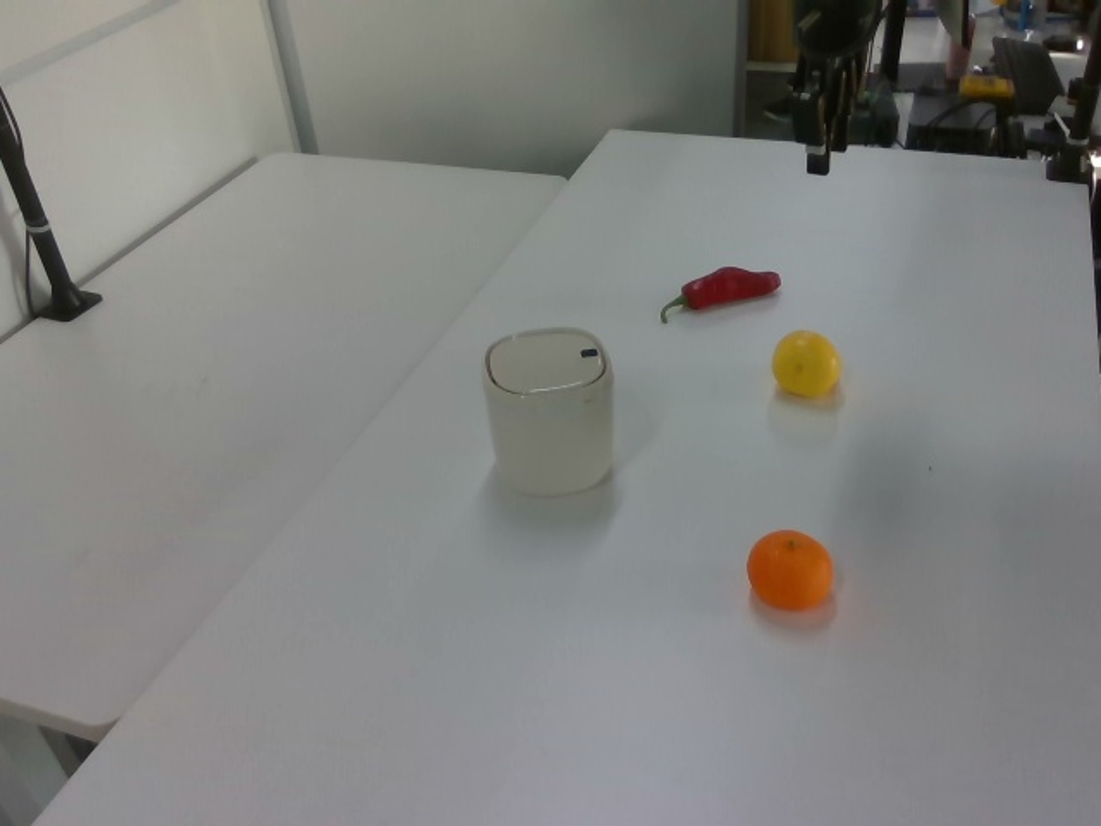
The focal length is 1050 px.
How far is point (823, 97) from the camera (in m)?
0.985
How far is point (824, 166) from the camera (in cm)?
103.5
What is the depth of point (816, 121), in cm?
97.0
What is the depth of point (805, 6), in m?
0.935
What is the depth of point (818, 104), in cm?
95.6
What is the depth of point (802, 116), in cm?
97.8
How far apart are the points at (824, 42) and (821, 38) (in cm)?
0.4
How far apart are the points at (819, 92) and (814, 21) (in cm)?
7.0
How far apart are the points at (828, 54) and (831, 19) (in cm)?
3.2
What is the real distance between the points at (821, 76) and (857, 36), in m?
0.045
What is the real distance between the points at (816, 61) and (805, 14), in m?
0.043
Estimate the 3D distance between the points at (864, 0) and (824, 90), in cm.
8.3
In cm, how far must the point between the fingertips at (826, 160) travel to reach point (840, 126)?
3.6
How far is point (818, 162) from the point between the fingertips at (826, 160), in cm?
3.9
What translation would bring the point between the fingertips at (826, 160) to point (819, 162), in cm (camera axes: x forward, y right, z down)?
-3.4, -1.6, 1.0
